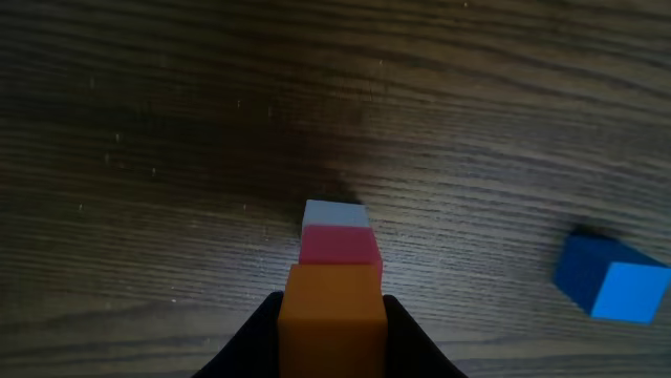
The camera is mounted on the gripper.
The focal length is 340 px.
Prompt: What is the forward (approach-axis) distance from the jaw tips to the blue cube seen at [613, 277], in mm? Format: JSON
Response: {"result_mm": 42}

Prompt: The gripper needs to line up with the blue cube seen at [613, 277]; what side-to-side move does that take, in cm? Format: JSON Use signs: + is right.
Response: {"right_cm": 11.2}

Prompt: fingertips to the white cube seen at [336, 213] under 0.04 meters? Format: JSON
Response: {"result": false}

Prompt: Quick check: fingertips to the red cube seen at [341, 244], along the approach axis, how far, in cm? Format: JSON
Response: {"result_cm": 2.5}

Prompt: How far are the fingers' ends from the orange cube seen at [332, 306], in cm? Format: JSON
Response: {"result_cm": 1.5}

